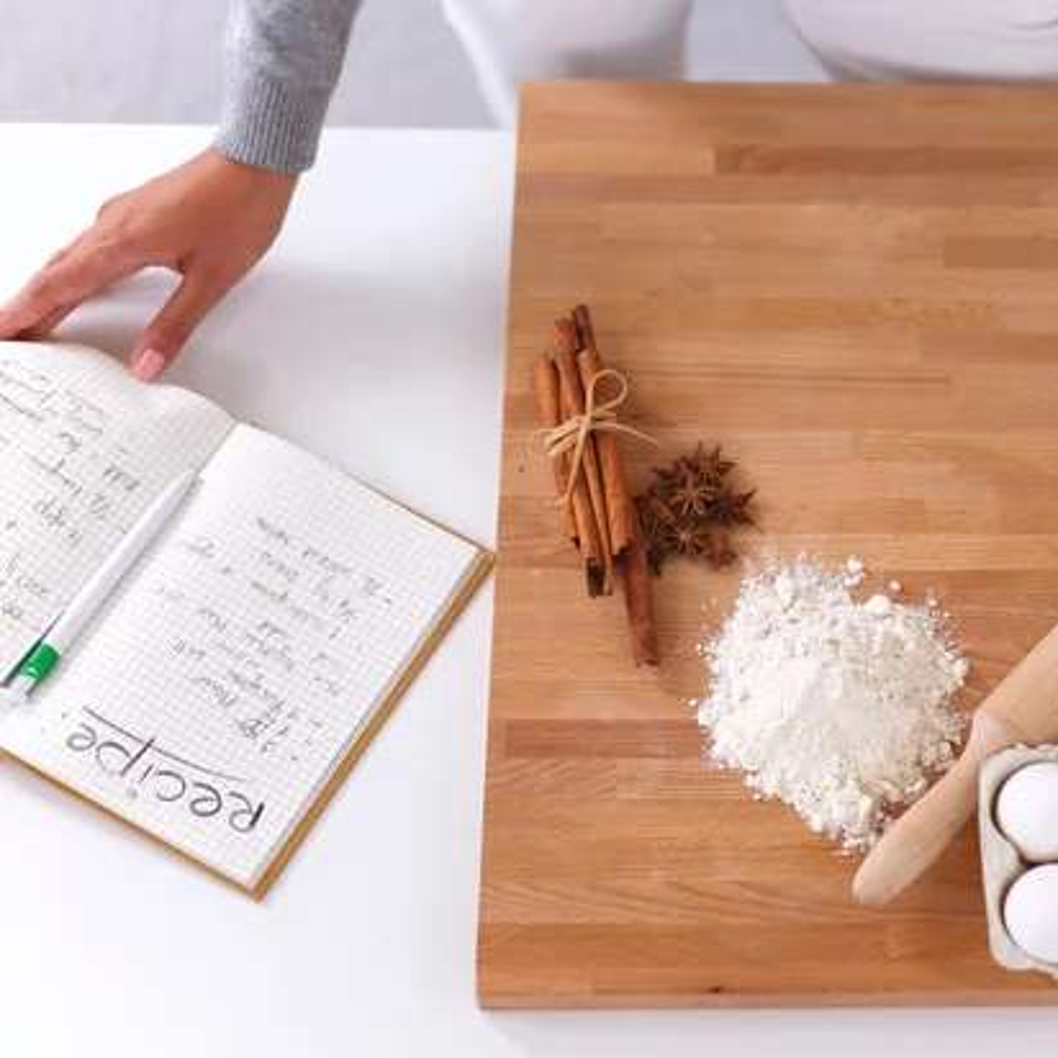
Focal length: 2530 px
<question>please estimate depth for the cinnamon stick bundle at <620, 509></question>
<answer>Somewhere near 48.3 in.</answer>
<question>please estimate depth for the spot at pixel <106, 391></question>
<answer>Somewhere near 50.3 in.</answer>
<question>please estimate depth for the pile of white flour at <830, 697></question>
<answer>Somewhere near 46.1 in.</answer>
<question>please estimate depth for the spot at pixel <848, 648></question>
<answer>Somewhere near 47.1 in.</answer>
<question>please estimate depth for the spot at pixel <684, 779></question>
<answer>Somewhere near 46.8 in.</answer>
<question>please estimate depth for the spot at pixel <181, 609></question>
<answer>Somewhere near 48.4 in.</answer>
